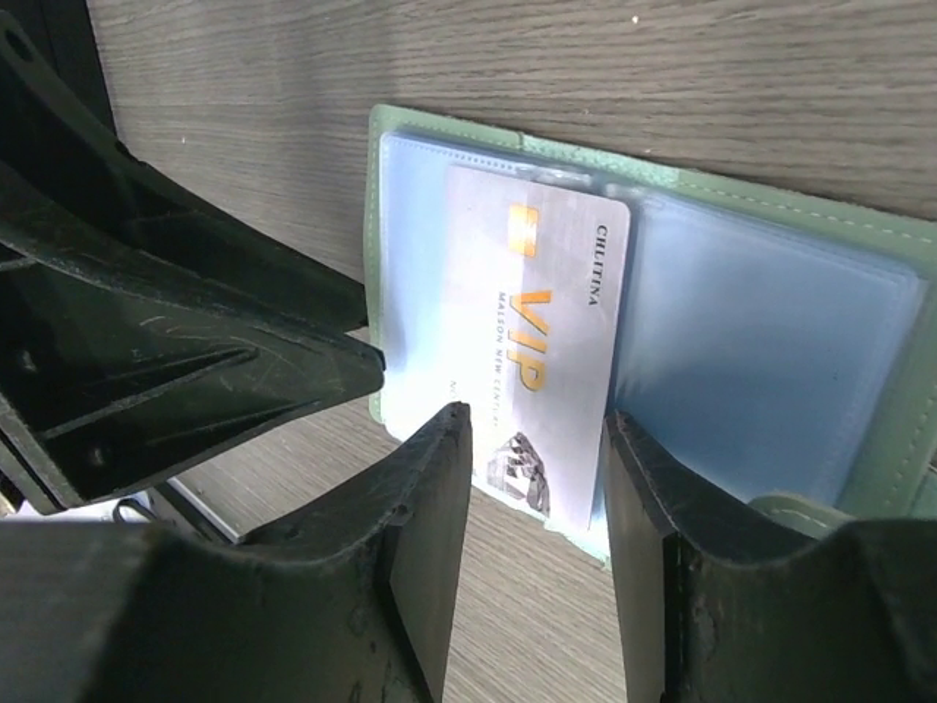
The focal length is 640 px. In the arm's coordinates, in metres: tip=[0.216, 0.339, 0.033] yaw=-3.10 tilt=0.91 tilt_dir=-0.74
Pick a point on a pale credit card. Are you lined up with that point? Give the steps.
Pale credit card: pixel (538, 235)
Going straight down, the gripper lands at: (571, 410)
Error right in the image ≈ -0.010 m
Error up in the image ≈ 0.042 m
Image right, in the arm's axes = (cos(yaw), sin(yaw)) = (cos(-3.10), sin(-3.10)) = (-0.999, -0.042)
Image up, in the arm's axes = (-sin(yaw), cos(yaw)) = (0.042, -0.999)
Move = error right × image right + error up × image up = -0.010 × (-0.999, -0.042) + 0.042 × (0.042, -0.999) = (0.012, -0.042) m
New position = tip + move = (0.216, 0.339) + (0.012, -0.042) = (0.228, 0.297) m
Distance to move = √(0.012² + (-0.042)²) = 0.044 m
Lined up (within 0.02 m)? 0.044 ≥ 0.02, so no
